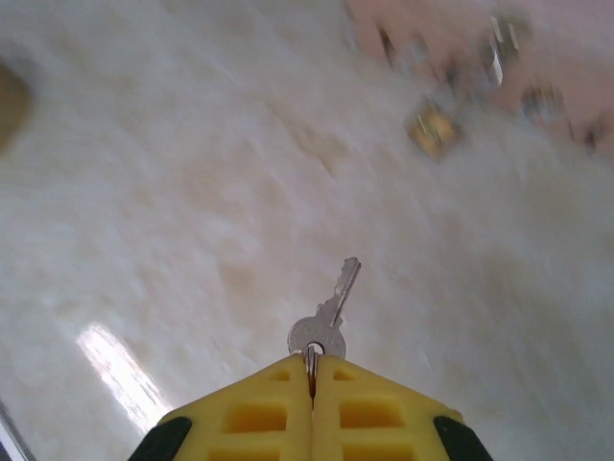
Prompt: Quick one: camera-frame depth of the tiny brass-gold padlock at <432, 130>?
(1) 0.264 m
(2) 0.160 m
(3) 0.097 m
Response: (1) 0.264 m

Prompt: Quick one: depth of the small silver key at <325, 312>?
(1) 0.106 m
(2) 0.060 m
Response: (1) 0.106 m

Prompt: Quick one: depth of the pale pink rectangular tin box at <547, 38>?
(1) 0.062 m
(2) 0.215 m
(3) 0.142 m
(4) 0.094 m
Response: (2) 0.215 m

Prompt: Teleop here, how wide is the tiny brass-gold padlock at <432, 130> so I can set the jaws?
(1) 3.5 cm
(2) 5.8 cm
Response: (1) 3.5 cm

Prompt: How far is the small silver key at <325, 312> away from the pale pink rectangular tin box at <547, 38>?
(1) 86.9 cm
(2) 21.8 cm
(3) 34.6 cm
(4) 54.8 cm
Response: (2) 21.8 cm

